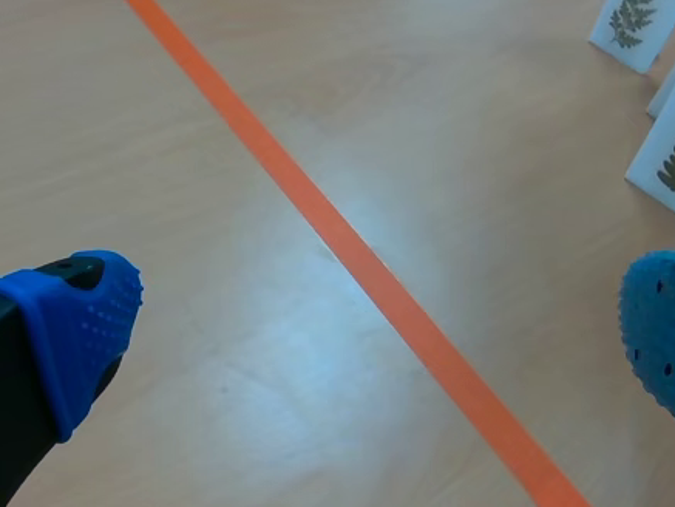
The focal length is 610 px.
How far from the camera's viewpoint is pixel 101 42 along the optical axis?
0.438 meters

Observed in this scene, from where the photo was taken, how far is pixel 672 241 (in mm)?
363

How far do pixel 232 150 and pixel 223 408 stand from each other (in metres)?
0.169

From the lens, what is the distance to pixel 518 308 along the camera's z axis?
327mm

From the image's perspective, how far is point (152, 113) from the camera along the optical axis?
397 mm

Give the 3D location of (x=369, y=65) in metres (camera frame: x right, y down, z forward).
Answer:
(0.024, -0.136, 0.441)

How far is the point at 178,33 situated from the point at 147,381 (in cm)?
27.9

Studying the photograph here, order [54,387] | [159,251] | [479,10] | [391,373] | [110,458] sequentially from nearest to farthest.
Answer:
[54,387] → [110,458] → [391,373] → [159,251] → [479,10]

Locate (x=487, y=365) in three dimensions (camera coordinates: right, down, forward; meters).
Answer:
(0.075, 0.056, 0.305)

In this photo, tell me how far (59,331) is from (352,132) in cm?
32.7

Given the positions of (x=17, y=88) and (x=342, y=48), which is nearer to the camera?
(x=17, y=88)

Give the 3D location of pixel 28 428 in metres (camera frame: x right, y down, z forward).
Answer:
(-0.043, 0.025, 0.084)

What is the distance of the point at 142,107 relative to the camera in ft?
1.310

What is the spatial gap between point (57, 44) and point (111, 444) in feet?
1.001

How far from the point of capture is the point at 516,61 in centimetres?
45.8

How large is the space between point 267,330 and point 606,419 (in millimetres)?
170

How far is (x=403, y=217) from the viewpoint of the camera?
0.358 m

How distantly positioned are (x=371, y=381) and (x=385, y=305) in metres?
0.044

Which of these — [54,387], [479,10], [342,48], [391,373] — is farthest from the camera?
[479,10]

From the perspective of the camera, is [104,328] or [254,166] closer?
[104,328]

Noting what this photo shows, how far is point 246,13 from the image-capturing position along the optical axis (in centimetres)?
47.0

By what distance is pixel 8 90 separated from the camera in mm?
401

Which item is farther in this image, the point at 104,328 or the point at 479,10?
the point at 479,10
